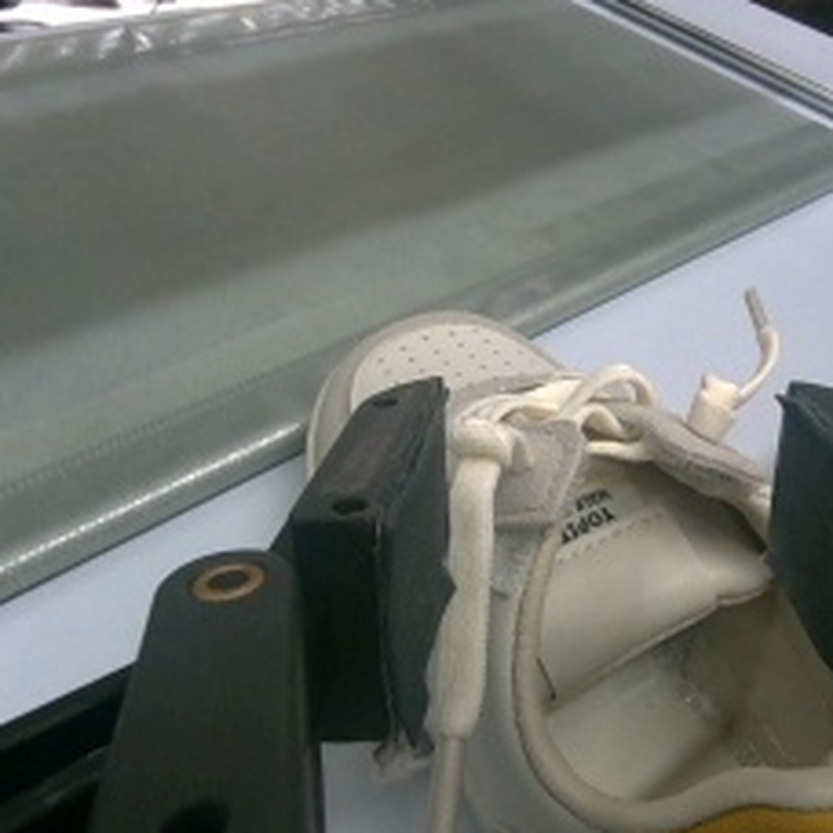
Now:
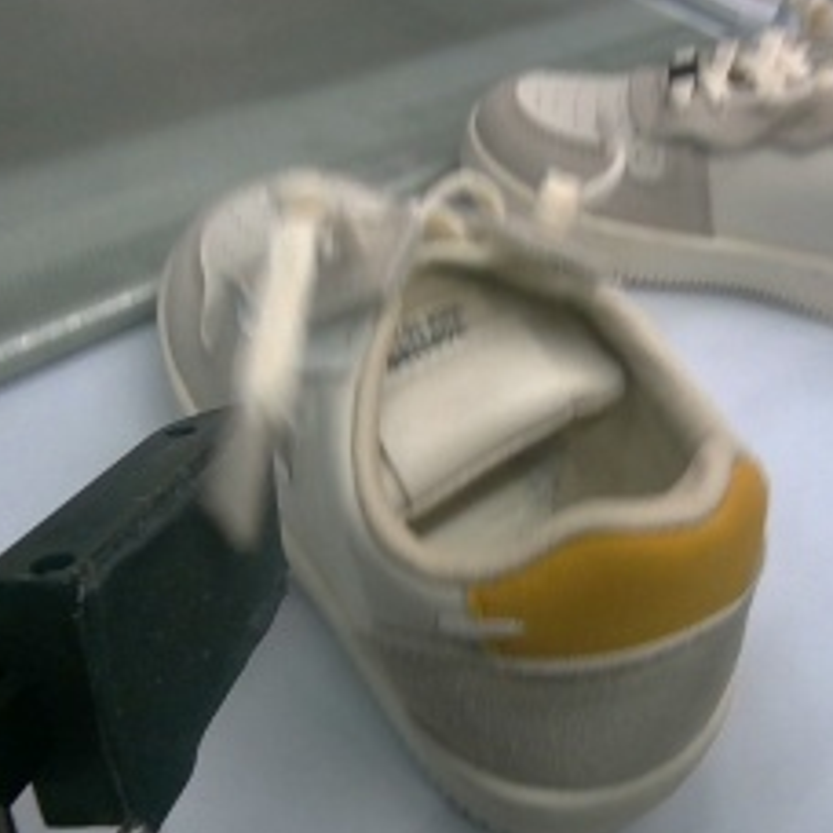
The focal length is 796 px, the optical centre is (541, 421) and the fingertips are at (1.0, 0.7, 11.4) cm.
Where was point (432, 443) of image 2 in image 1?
[580, 634]
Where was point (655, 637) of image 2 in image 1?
out of view
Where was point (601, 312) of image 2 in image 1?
[751, 513]
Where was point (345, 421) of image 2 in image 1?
[510, 644]
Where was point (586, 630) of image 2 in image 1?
out of view
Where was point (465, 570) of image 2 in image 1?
[626, 821]
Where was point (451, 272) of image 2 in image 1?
[601, 459]
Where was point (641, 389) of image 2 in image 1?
[786, 589]
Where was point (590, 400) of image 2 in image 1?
[734, 595]
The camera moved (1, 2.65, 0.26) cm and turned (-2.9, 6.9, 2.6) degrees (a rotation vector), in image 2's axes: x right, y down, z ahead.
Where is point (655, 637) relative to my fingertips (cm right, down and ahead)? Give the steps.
Same point in image 1: out of view, so can't triangulate
Depth by eye ≈ 10.3 cm
Right of the camera = (x - centre x) * depth / focal length = (655 - 541) * 10.3 / 796 = 1.5 cm
Down from the camera = (y - centre y) * depth / focal length = (637 - 421) * 10.3 / 796 = 2.8 cm
From the fingertips = (right, down, depth) - fingertips = (1.5, 2.8, 10.3) - (1.0, 0.7, 11.4) = (0.5, 2.1, -1.1) cm
Between the fingers? maybe
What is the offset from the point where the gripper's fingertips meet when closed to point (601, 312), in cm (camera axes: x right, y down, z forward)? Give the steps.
Same point in image 1: (751, 513)
Lens distortion: small
Without the rotation = (751, 513) rotated by (2.9, -6.9, -2.6) degrees = (653, 463)
Disparity in y = 463 - 312 = 151 px
Pixels from centre = 463 - 421 = 42 px
Depth = (focal length * move down - pixels from centre * move ahead) / disparity = (796 * 2.65 - 42 * 0.26) / 151 = (2109.4 - 10.92) / 151 = 2098.48 / 151 = 13.9 cm
Right of the camera = (x - centre x) * depth / focal length = (601 - 541) * 13.9 / 796 = 1.0 cm
Down from the camera = (y - centre y) * depth / focal length = (312 - 421) * 13.9 / 796 = -1.9 cm
From the fingertips = (right, down, depth) - fingertips = (1.0, -1.9, 13.9) - (1.0, 0.7, 11.4) = (0.0, -2.6, 2.5) cm
Between the fingers? no
